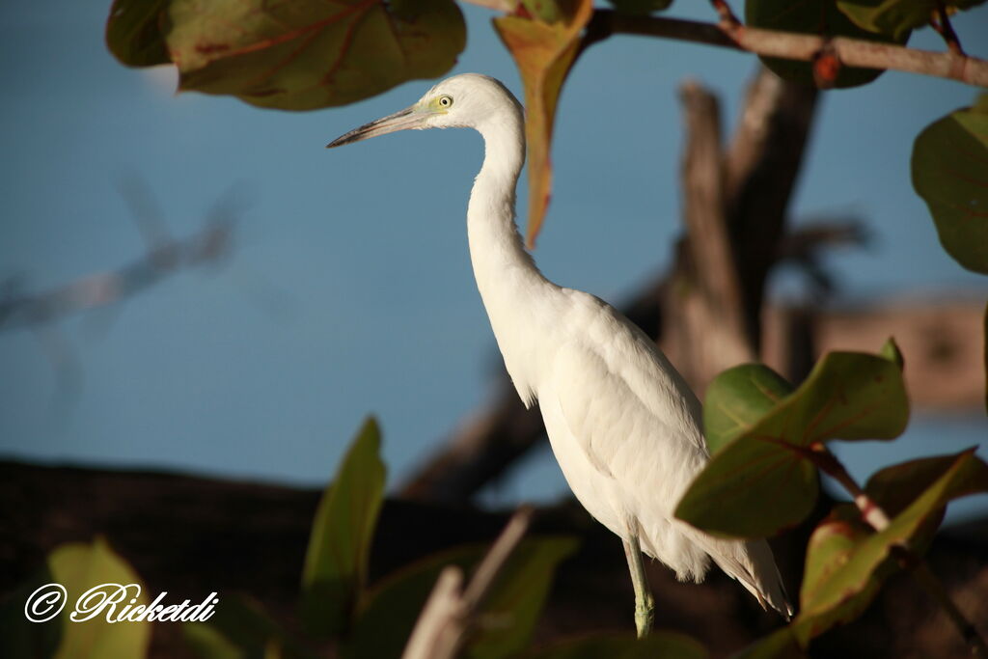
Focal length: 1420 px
depth reading for the spot at pixel (881, 382) (centimeters): 53.4
relative depth the spot at pixel (485, 105) wrt the spot at pixel (372, 44) (centimeters): 33.2
estimated depth of the white heron at pixel (584, 366) (centimeters): 101.4
sensor-to-spot at pixel (527, 325) distance (centimeters): 98.4
est. distance the spot at pixel (485, 105) to the white heron at pixel (584, 366) (centimeters): 20.0
the spot at pixel (527, 325) to the spot at pixel (372, 44) straight line (centimeters): 39.3
